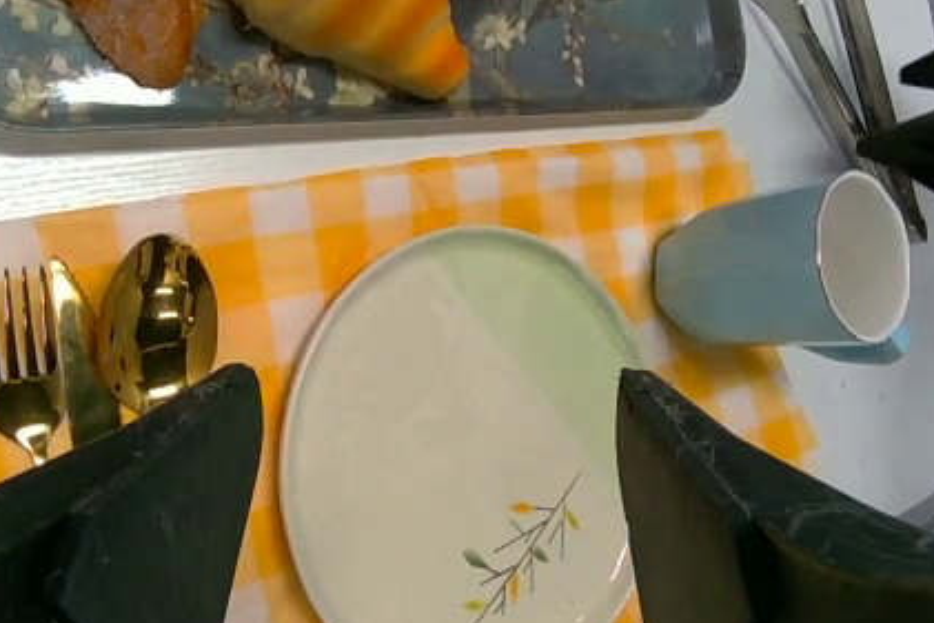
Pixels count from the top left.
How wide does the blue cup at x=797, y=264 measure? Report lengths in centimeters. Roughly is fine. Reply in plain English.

7 cm wide.

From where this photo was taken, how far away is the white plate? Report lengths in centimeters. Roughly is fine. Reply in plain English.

About 39 cm.

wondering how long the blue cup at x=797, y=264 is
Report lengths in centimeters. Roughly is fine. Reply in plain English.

I make the blue cup at x=797, y=264 about 13 cm.

